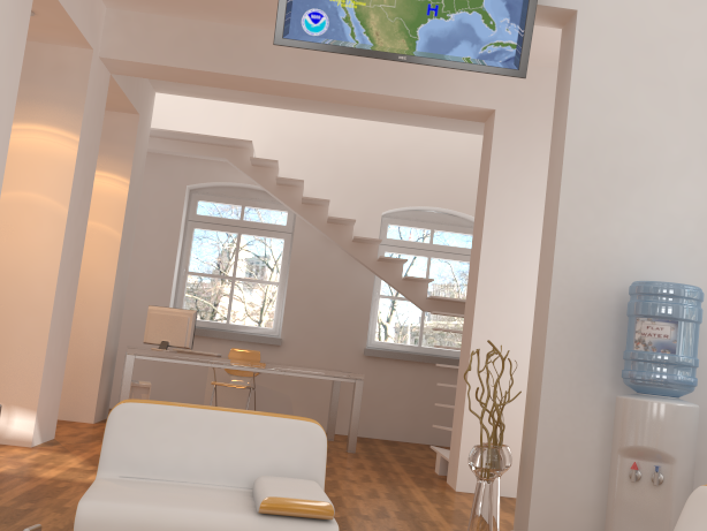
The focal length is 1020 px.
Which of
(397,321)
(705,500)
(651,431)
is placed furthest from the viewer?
(397,321)

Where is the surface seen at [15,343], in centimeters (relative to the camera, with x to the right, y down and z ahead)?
(-247, 57, 756)

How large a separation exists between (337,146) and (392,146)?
2.10 feet

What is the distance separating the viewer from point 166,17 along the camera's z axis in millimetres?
8002

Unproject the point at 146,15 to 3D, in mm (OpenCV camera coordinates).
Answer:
(-1627, -1969, 8000)

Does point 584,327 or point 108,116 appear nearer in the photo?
point 584,327

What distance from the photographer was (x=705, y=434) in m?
5.49

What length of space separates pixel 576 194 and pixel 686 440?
1419 mm

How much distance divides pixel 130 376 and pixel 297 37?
4823mm

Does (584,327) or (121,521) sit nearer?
(121,521)

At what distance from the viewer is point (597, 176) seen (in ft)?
18.3

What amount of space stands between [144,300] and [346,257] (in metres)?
2.36

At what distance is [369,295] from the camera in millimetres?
11877

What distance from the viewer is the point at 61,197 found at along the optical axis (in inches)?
302

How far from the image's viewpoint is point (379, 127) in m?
12.0

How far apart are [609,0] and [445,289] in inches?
338

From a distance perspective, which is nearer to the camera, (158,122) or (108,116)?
(108,116)

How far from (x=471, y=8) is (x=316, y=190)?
658 cm

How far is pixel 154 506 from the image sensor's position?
362 centimetres

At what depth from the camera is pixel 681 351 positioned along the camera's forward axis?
16.7 feet

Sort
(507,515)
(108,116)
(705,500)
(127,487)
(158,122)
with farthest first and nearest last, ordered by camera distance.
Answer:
1. (158,122)
2. (108,116)
3. (507,515)
4. (127,487)
5. (705,500)

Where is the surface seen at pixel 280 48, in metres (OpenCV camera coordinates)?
(-0.58, -1.71, 8.03)

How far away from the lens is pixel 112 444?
415 centimetres
